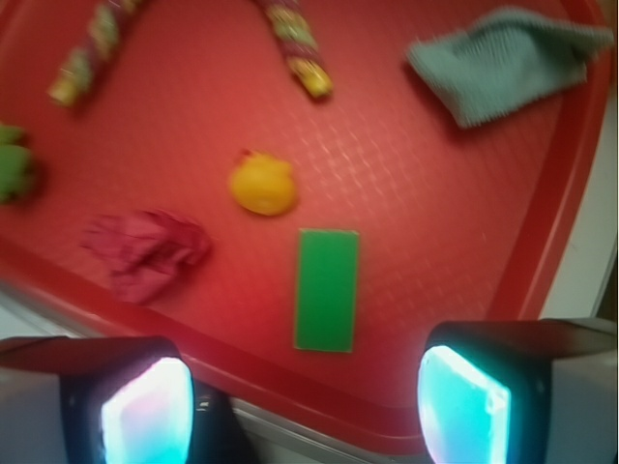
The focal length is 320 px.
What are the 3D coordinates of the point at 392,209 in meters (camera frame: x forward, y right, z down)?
(0.169, 0.052, -0.015)

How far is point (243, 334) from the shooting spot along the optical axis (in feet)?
0.586

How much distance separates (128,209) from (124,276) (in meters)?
0.053

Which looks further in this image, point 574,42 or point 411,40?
point 411,40

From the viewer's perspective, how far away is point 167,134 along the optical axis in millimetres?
181

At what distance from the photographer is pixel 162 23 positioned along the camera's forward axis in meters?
0.181

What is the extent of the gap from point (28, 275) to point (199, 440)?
5.58 inches

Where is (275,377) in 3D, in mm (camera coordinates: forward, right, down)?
(171, -10, 76)

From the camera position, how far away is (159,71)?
0.596ft

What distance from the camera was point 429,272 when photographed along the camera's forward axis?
0.168 meters

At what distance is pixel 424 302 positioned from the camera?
16.8cm

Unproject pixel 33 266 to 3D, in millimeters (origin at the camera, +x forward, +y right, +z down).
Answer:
(187, -162, 18)

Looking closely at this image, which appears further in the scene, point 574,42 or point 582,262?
point 582,262

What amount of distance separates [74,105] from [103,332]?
139 mm

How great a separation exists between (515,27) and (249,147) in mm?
140

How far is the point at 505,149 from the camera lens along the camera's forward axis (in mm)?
164

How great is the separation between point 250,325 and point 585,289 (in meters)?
0.190

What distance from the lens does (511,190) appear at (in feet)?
0.536

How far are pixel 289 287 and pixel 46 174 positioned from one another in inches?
6.62

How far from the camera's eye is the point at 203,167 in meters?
0.179

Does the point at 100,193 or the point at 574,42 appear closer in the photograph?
the point at 574,42
